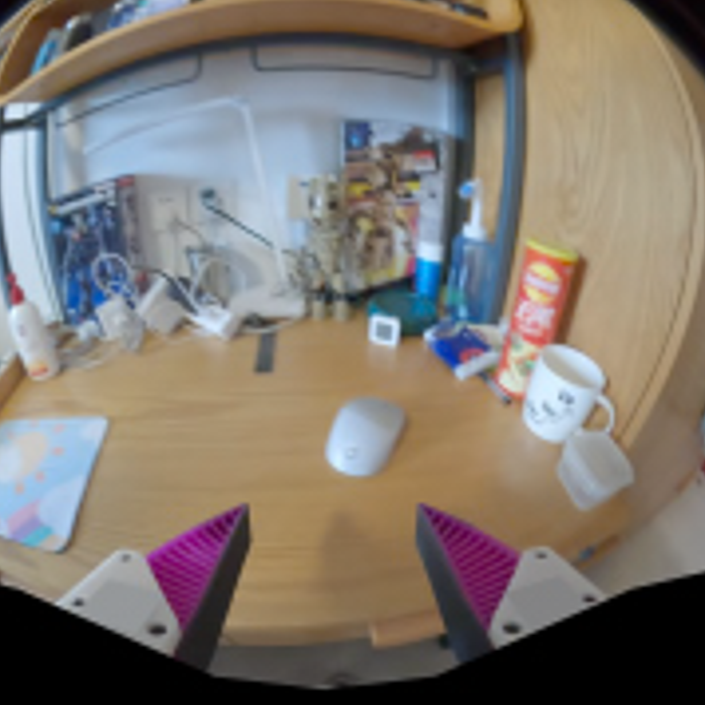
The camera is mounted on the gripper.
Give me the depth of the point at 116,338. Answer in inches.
Looks like 21.5 inches.
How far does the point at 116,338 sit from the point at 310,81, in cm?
Approximately 61.8 centimetres.
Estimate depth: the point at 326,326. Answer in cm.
About 59.7 centimetres from the camera.
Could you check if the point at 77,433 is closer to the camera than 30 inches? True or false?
True.
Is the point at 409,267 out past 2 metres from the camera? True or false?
False.
